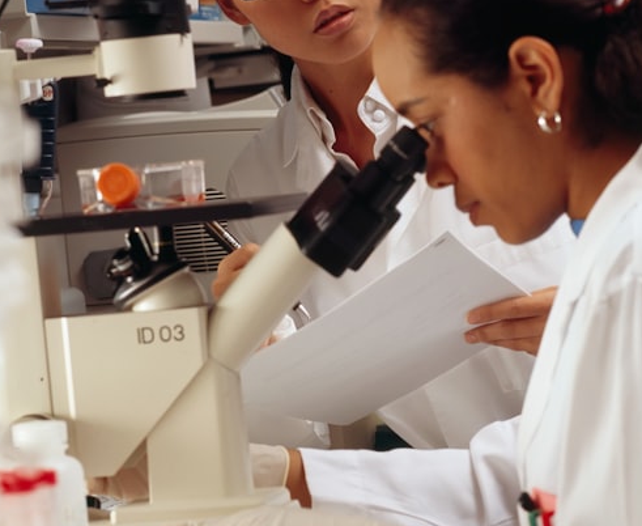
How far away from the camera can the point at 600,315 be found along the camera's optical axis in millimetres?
1429

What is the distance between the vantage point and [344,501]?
182 centimetres

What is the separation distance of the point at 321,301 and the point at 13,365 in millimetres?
957

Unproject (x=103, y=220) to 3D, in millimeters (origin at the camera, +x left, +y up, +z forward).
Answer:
(207, 41, 1514)

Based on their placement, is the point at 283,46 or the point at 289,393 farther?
the point at 283,46

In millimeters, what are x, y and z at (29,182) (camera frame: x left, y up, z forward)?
(375, 103, 2032)

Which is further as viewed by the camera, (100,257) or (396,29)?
(100,257)

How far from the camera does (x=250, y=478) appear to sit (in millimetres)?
1695

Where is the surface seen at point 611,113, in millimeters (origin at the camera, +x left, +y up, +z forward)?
(-289, 149, 1587)

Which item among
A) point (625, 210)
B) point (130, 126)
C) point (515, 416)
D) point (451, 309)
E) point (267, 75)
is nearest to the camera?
point (625, 210)

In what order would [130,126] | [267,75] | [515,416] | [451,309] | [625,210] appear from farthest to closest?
[267,75] → [130,126] → [515,416] → [451,309] → [625,210]

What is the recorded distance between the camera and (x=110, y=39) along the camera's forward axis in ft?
4.82

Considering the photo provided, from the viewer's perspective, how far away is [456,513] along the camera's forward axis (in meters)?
1.86

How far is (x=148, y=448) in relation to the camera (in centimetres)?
167

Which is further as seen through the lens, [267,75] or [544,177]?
[267,75]

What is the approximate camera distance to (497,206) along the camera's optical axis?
163 cm

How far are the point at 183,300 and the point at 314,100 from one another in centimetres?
113

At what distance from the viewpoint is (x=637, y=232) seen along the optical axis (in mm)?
1449

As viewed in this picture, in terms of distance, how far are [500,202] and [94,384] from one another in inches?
18.0

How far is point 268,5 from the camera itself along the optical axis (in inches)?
98.0

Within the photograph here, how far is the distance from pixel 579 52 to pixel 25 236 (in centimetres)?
58

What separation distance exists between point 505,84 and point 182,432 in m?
0.49

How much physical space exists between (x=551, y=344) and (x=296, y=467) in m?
0.43
